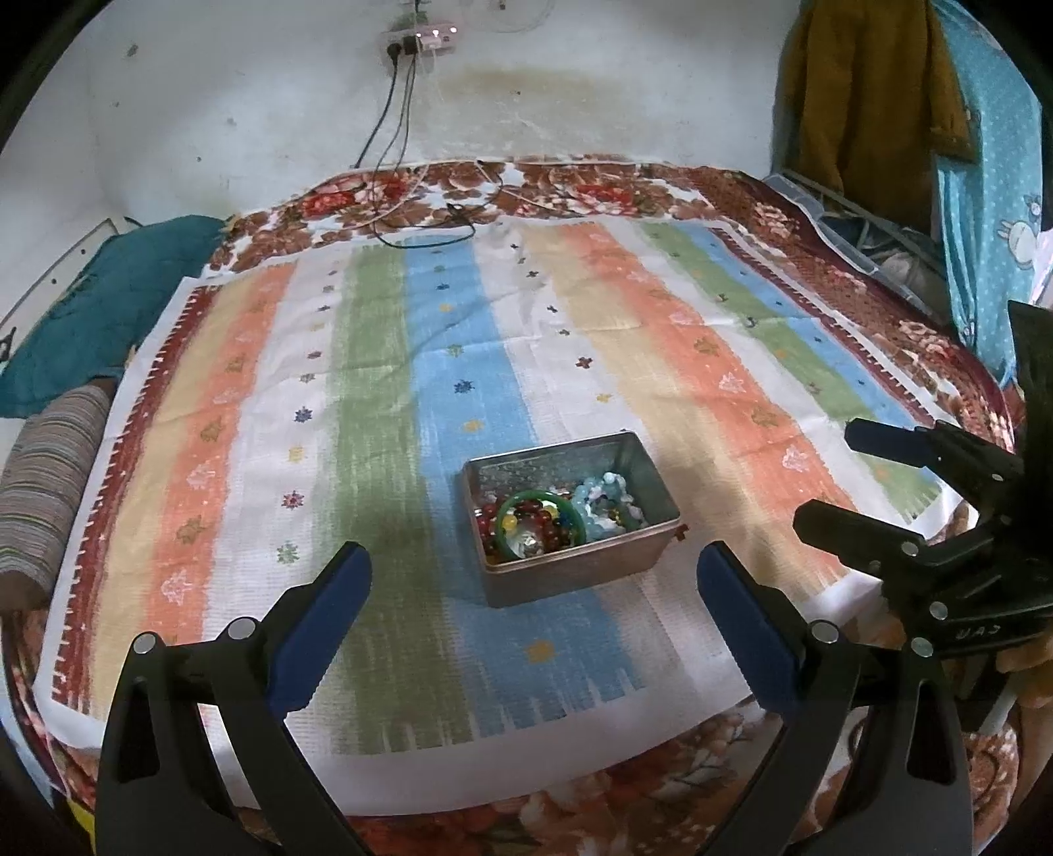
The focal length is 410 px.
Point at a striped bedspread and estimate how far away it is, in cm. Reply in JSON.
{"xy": [305, 402], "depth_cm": 40.7}
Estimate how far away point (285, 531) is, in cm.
29.9
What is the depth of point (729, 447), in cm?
39.2
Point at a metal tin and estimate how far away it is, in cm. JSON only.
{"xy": [626, 554], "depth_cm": 26.9}
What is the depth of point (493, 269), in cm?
61.4
